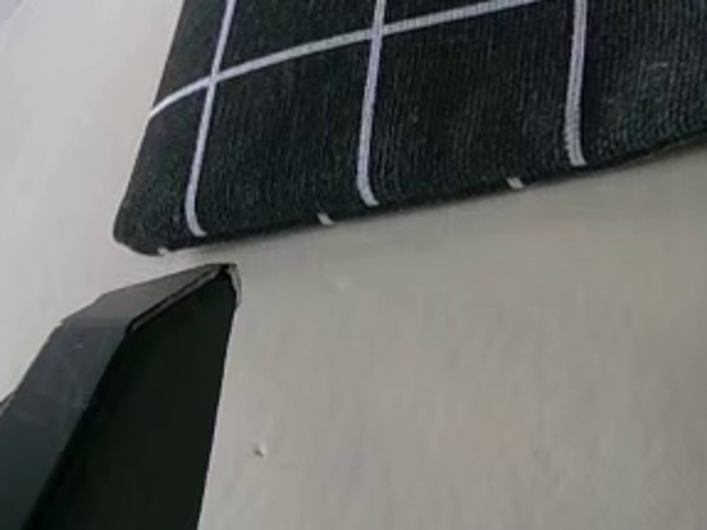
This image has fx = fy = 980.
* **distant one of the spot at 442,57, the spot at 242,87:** the spot at 242,87
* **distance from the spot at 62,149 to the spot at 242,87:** 0.074 m
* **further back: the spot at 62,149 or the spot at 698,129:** the spot at 62,149
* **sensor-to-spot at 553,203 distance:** 0.141 m
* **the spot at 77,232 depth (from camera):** 0.212 m
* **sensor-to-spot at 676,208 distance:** 0.128 m
